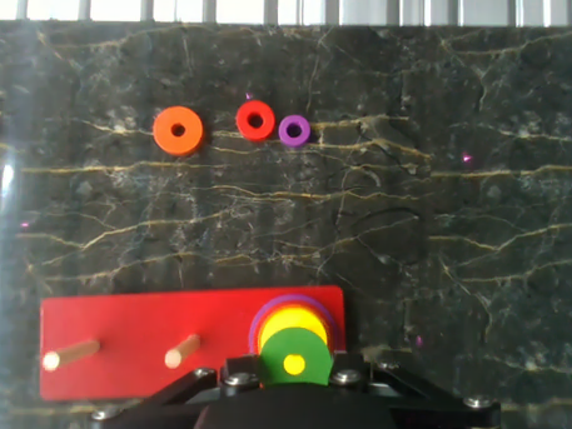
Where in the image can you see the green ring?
(294, 362)

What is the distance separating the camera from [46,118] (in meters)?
0.361

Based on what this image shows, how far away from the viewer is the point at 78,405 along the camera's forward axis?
34.6 cm

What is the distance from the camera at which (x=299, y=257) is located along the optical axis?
1.160 feet

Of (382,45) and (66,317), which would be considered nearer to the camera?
(66,317)

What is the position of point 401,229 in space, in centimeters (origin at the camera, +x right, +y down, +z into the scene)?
(7.3, 0.9, 35.4)

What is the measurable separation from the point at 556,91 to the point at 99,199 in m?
0.300

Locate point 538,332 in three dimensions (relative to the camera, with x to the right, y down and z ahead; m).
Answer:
(0.157, 0.073, 0.350)

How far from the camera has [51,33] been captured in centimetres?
36.6

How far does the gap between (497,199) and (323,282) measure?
0.123 metres

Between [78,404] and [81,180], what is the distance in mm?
136

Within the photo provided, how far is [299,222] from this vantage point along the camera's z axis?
355mm

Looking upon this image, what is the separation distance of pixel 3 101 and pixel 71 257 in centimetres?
10.8

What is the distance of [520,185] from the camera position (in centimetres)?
35.7

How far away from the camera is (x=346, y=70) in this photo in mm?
363

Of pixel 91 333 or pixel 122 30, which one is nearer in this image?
pixel 91 333

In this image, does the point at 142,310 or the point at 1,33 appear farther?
the point at 1,33

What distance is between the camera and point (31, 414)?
1.139 ft
